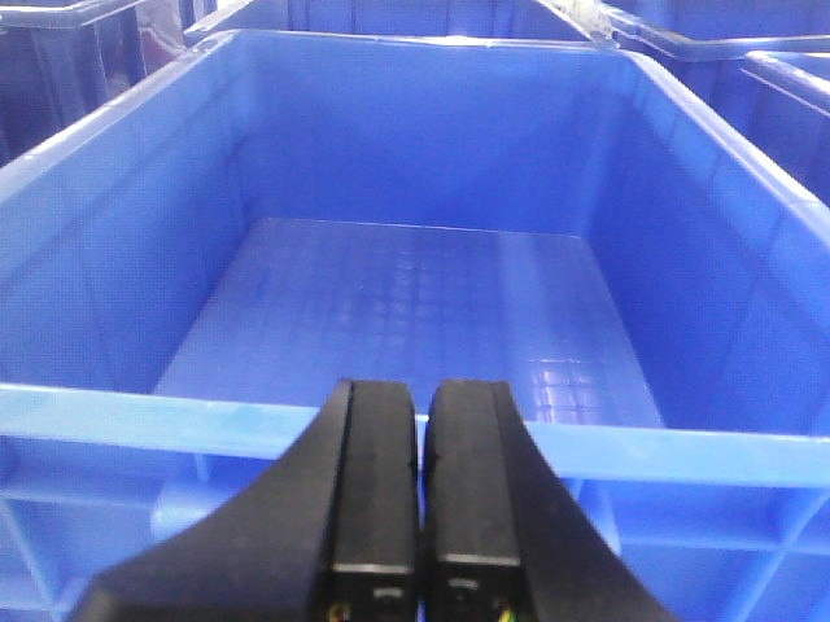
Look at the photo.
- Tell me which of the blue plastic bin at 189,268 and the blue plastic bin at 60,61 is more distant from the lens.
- The blue plastic bin at 60,61
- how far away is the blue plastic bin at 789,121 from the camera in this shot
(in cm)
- About 47.2 cm
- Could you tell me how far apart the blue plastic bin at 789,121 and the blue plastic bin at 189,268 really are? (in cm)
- About 43.8 cm
